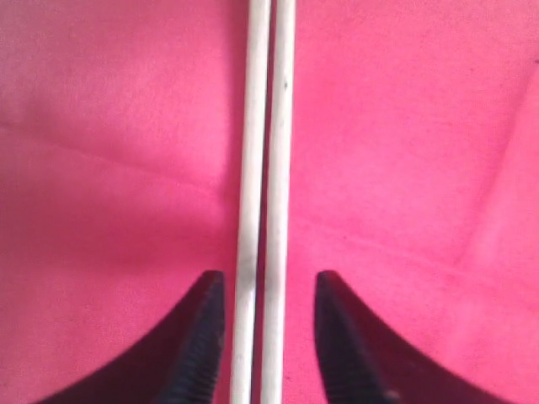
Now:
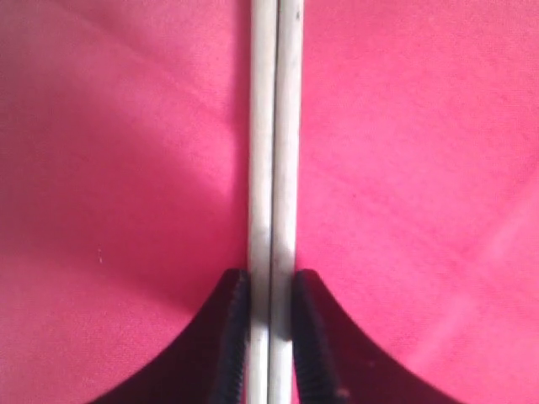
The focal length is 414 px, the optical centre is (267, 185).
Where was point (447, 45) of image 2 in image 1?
[386, 98]
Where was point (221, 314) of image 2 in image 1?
on the gripper
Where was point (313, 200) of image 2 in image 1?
[311, 249]
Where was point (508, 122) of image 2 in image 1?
[459, 145]
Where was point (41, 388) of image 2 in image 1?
out of view
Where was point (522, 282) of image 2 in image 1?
[520, 279]
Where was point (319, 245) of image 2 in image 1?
hidden
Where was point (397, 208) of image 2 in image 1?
[385, 239]
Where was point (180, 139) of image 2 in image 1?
[191, 226]
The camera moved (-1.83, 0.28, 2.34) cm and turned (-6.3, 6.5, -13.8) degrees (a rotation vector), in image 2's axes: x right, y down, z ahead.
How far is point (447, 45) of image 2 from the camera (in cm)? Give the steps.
In image 1: (386, 98)
Lens distortion: small
Corrected for the turn = (386, 98) rotated by (6.3, -6.5, 13.8) degrees = (362, 78)
Parallax in x = 362 - 447 = -85 px
Pixels from centre = 362 - 267 = 95 px
Depth = (focal length * move right - pixels from centre * move ahead) / parallax = (414 * (-1.83) - 95 * 2.34) / (-85) = (-757.62 - 222.3) / (-85) = -979.92 / (-85) = 11.5 cm
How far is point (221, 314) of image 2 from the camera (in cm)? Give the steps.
In image 1: it moves with the camera, so can't triangulate
Estimated depth: about 9.0 cm
